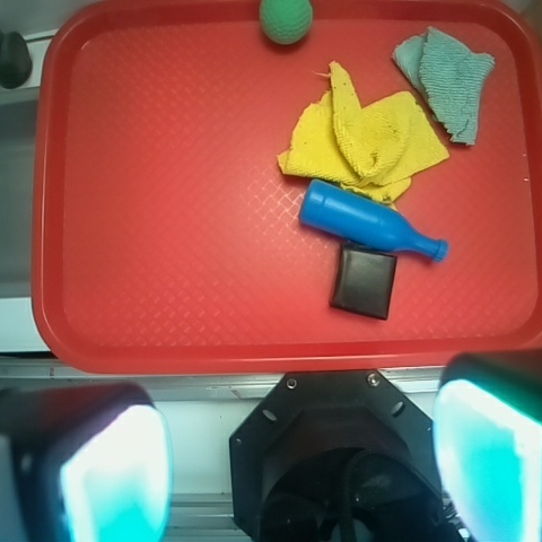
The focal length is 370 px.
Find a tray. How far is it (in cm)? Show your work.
Location: (186, 225)
Endpoints: (300, 44), (300, 369)
Span in pixels = 369 - 44 = 325 px
True span ≈ 26.0 cm
Depth = focal length · true span / span in pixels = 370 · 26.0 / 325 = 29.6 cm
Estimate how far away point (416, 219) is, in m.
0.291
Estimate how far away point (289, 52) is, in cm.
29.8
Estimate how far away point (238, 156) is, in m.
0.292
